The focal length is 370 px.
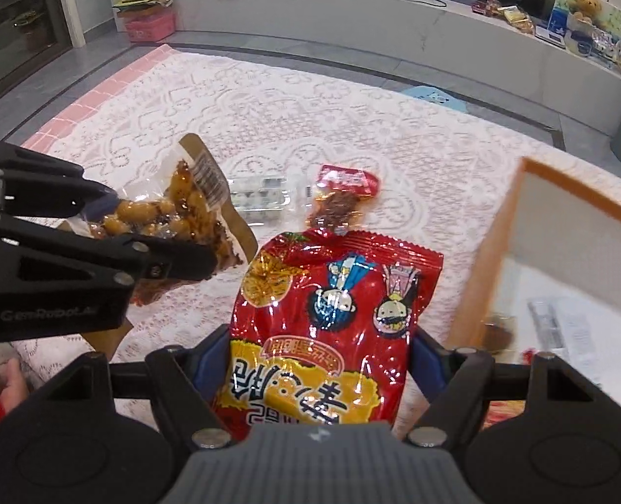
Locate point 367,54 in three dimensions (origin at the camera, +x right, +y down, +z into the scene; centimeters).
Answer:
(26.5, -94.0, 156.3)

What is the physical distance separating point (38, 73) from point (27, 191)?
8.898 feet

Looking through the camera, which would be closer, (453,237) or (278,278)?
(278,278)

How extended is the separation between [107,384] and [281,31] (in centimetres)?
195.6

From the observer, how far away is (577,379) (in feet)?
0.21

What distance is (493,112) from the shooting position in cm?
127.6

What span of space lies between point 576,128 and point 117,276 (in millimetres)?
1772

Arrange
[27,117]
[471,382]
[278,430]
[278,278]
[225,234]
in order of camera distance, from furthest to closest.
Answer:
[27,117] → [225,234] → [278,278] → [471,382] → [278,430]

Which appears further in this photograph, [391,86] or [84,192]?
[391,86]

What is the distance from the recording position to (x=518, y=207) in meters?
0.29

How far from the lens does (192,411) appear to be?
65 millimetres

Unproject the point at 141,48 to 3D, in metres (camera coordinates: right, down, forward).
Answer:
(-1.010, -1.192, 1.770)

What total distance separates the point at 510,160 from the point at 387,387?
1.428ft

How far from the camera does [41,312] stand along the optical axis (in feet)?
0.26

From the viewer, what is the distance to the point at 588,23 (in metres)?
1.01

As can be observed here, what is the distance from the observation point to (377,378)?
0.368 feet

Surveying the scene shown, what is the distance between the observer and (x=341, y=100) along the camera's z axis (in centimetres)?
51.2

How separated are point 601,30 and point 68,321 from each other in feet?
6.33

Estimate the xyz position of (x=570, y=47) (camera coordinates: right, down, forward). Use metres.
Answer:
(1.113, -0.876, 1.101)

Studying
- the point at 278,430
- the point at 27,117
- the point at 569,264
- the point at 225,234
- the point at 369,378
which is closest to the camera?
the point at 278,430

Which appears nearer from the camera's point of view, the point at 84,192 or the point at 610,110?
the point at 84,192

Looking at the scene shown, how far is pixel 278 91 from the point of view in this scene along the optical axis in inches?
20.94

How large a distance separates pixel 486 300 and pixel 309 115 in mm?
383
